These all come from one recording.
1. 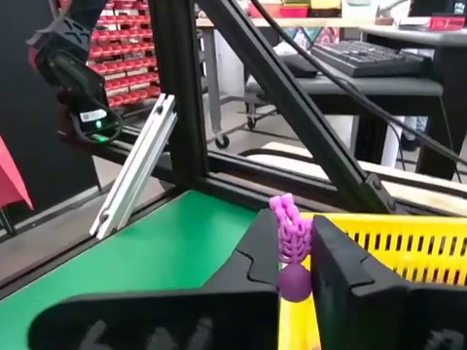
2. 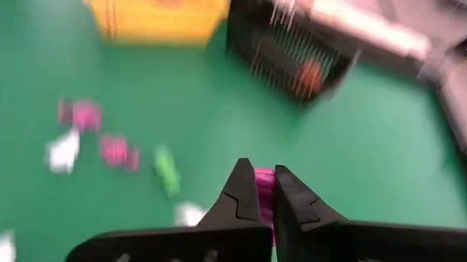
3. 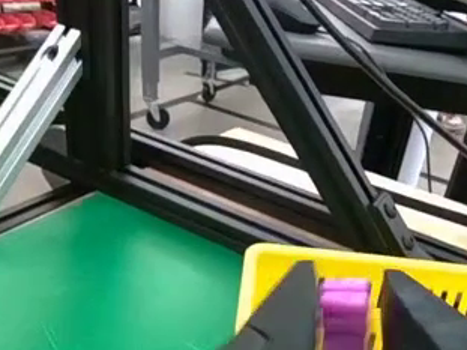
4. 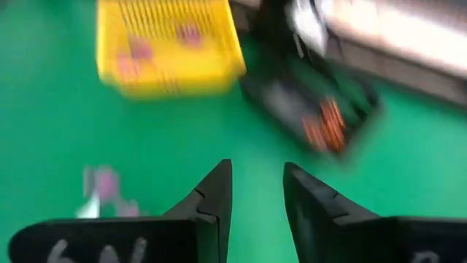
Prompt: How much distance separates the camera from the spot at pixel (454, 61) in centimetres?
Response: 37.2 cm, roughly.

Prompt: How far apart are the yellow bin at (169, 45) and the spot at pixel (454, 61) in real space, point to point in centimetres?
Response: Roughly 43.5 cm in a straight line.

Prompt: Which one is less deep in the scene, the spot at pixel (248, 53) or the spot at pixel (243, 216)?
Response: The spot at pixel (243, 216) is nearer.

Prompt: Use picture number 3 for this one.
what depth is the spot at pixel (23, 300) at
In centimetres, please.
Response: 25.5 cm.

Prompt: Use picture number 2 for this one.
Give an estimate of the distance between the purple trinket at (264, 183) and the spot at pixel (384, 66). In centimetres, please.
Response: Straight line: 47.1 cm.

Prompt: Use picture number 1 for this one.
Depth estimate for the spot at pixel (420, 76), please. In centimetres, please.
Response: It's 56.0 cm away.

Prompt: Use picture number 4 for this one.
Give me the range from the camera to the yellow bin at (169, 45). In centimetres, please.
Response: 31.8 cm or so.

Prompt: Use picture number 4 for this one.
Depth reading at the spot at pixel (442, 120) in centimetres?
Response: The camera is 34.1 cm from the spot at pixel (442, 120).

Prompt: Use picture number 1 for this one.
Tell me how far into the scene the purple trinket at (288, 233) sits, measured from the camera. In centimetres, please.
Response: It's 9.9 cm away.

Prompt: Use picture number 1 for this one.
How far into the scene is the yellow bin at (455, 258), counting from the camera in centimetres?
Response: That's 19.0 cm.

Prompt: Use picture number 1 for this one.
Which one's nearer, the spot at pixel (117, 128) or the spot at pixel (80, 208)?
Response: the spot at pixel (117, 128)

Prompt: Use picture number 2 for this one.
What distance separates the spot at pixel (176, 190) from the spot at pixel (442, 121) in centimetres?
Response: Around 45.1 cm, point to point.

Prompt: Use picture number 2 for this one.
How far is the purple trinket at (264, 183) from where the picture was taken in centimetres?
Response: Estimated at 8.9 cm.

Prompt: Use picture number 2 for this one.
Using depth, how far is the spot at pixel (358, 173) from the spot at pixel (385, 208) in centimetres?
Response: I get 4.8 cm.

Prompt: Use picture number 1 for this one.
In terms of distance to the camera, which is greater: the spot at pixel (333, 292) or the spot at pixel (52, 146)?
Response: The spot at pixel (52, 146), by depth.

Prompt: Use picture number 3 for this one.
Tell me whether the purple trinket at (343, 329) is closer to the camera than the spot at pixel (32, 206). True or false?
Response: true

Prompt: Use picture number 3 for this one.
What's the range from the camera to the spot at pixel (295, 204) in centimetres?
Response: The depth is 32.5 cm.

